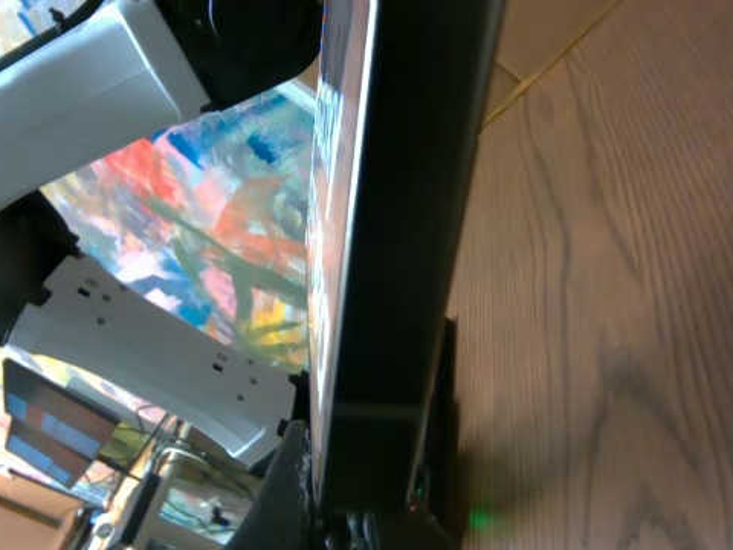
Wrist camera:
> Which direction along each gripper axis, and how far, to get the fingertips on the phone at (399, 200)? Answer in a sentence.
Shift 0.7cm to the right, 5.9cm up and 3.1cm back.
